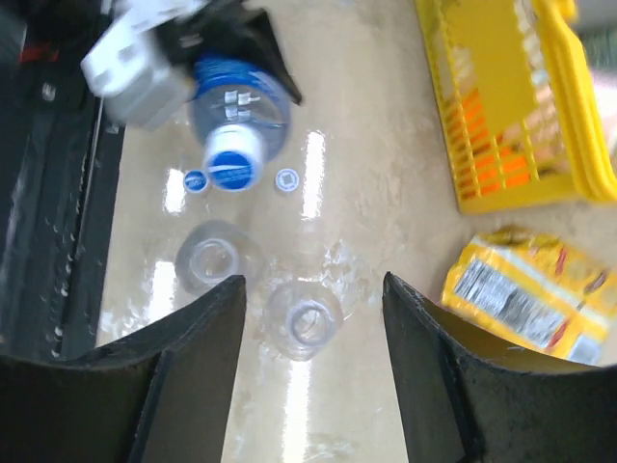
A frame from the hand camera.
To bring the cap at (234, 147) horizontally closer to the yellow snack packet at (519, 284), is moving it leftward in the image the wrong way?
[A] no [B] yes
Answer:
B
If only the right half of the picture were kept, would the yellow snack packet at (519, 284) be cropped out?
[A] no [B] yes
Answer:
A
